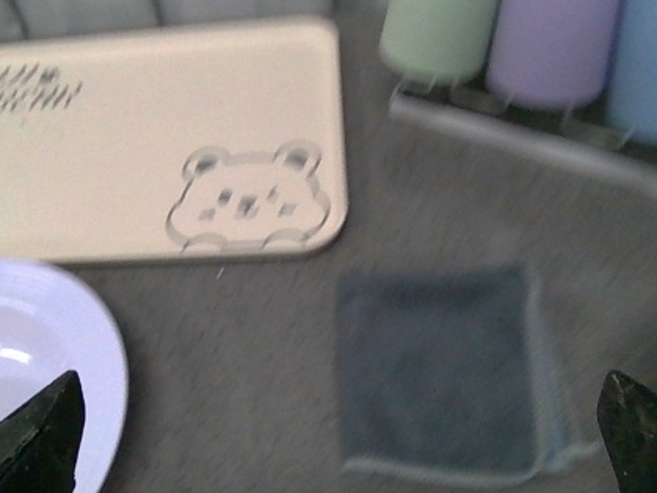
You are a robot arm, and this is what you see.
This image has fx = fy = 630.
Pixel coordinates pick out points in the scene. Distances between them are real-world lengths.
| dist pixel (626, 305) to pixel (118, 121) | 41.4 cm. |
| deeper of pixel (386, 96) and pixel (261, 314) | Pixel (386, 96). |
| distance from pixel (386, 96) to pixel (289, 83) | 8.6 cm. |
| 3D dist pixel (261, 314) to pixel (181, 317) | 5.2 cm. |
